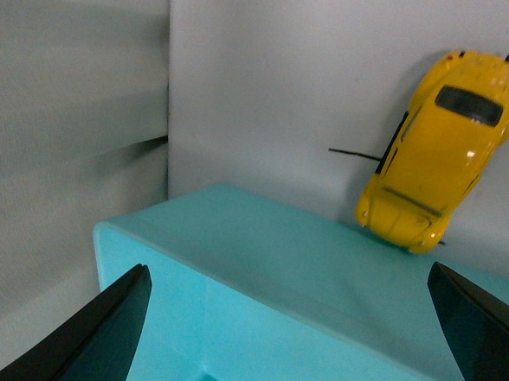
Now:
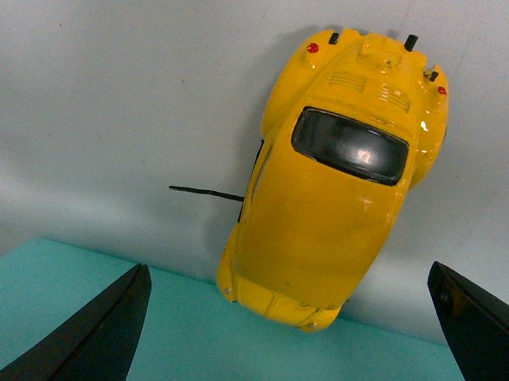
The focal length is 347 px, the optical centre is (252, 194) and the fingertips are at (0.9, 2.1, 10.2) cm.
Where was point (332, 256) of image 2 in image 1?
[451, 166]
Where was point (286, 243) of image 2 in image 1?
[426, 159]
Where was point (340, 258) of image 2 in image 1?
[455, 168]
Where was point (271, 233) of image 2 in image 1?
[417, 154]
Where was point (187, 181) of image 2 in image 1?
[342, 146]
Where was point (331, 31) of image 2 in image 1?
[460, 51]
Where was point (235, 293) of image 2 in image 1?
[369, 215]
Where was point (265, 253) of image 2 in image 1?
[410, 167]
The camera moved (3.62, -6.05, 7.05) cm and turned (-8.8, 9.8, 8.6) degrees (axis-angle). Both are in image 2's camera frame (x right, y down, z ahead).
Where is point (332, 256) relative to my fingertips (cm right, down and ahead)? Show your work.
Match in image 1: (451, 166)
Lens distortion: small
Corrected for the turn = (451, 166) rotated by (8.8, -9.8, -8.6) degrees = (373, 92)
Shift in y = 92 - 256 = -164 px
Pixels from centre = 92 - 194 = -102 px
Depth = (focal length * move down - pixels from centre * move ahead) / shift = (347 * (-6.05) - (-102) * 7.05) / (-164) = (-2099.35 - (-719.1)) / (-164) = -1380.25 / (-164) = 8.4 cm
Right of the camera = (x - centre x) * depth / focal length = (332 - 252) * 8.4 / 347 = 1.9 cm
Down from the camera = (y - centre y) * depth / focal length = (256 - 194) * 8.4 / 347 = 1.5 cm
Offset = (right, down, depth) - fingertips = (1.9, 1.5, 8.4) - (0.9, 2.1, 10.2) = (1.0, -0.6, -1.8) cm
Between the fingers? maybe
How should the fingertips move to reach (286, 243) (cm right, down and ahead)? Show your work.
Match in image 1: (426, 159)
Lens distortion: small
Corrected for the turn = (426, 159) rotated by (8.8, -9.8, -8.6) degrees = (351, 87)
Shift in y = 87 - 243 = -156 px
Pixels from centre = 87 - 194 = -107 px
Depth = (focal length * move down - pixels from centre * move ahead) / shift = (347 * (-6.05) - (-107) * 7.05) / (-156) = (-2099.35 - (-754.35)) / (-156) = -1345 / (-156) = 8.6 cm
Right of the camera = (x - centre x) * depth / focal length = (286 - 252) * 8.6 / 347 = 0.8 cm
Down from the camera = (y - centre y) * depth / focal length = (243 - 194) * 8.6 / 347 = 1.2 cm
Offset = (right, down, depth) - fingertips = (0.8, 1.2, 8.6) - (0.9, 2.1, 10.2) = (-0.1, -0.9, -1.6) cm
Between the fingers? maybe
